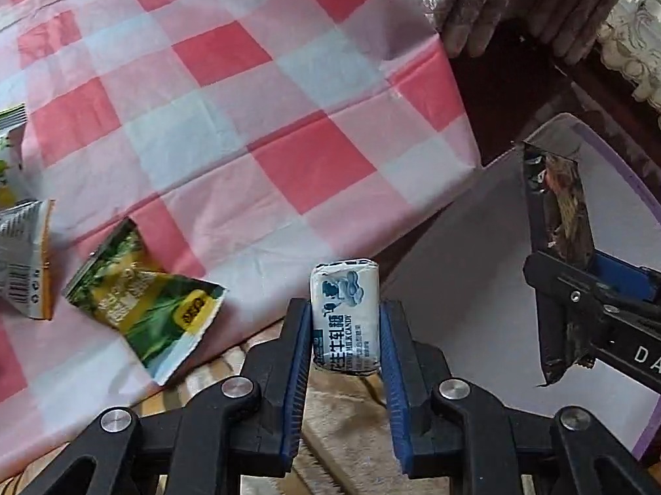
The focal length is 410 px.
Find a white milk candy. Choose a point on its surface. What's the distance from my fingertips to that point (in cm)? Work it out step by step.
Where the fingertips would meet: pixel (341, 312), depth ≈ 13.1 cm
White milk candy: pixel (343, 291), depth ≈ 11.8 cm
Forward = object depth - fingertip depth = 11.8 - 13.1 = -1.3 cm
Right of the fingertips ≈ 0.1 cm
Down from the fingertips ≈ -1.0 cm
Total distance = √(forward² + right² + down²) = √((-1.3)² + 0.1² + (-1.0)²) = 1.6 cm
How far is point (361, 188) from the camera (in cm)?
22.6
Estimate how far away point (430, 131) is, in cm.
25.8
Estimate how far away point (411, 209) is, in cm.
22.6
